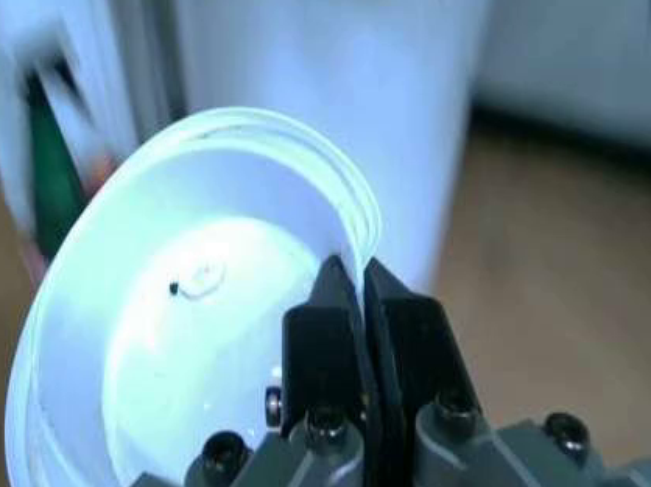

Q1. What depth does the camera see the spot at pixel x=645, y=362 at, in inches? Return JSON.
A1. {"estimate_in": 24.8}

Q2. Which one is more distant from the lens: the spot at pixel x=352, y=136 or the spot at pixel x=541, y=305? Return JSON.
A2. {"estimate": "spot at pixel x=541, y=305"}

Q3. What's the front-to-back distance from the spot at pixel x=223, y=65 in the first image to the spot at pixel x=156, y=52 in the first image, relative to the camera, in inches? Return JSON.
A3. {"estimate_in": 11.3}

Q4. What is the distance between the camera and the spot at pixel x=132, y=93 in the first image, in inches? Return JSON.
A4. {"estimate_in": 30.0}

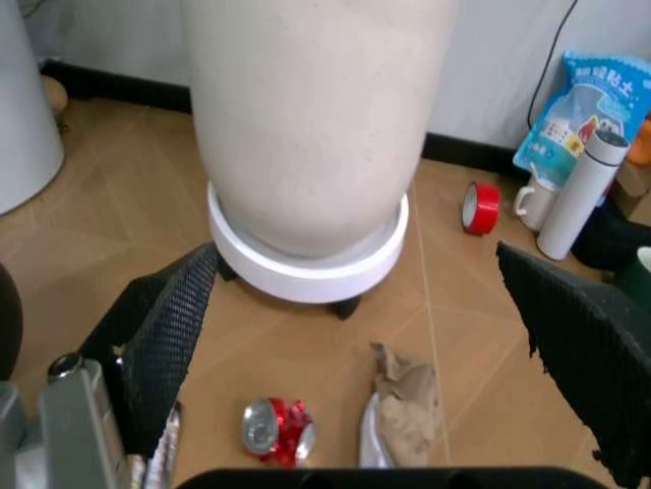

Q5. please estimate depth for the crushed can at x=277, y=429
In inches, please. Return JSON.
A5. {"estimate_in": 16.8}

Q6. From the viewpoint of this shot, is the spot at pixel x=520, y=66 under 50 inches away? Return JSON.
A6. {"estimate": true}

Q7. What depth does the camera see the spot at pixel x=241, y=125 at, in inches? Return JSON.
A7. {"estimate_in": 16.4}

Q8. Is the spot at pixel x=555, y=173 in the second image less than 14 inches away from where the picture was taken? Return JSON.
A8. {"estimate": false}

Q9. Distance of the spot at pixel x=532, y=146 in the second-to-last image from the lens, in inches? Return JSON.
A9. {"estimate_in": 38.1}

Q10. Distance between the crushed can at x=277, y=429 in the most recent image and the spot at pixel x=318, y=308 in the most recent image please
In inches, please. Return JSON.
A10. {"estimate_in": 8.5}

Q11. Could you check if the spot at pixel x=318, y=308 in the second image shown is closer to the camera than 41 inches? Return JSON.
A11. {"estimate": true}

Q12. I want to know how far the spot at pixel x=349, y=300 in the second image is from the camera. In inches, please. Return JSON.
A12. {"estimate_in": 22.7}

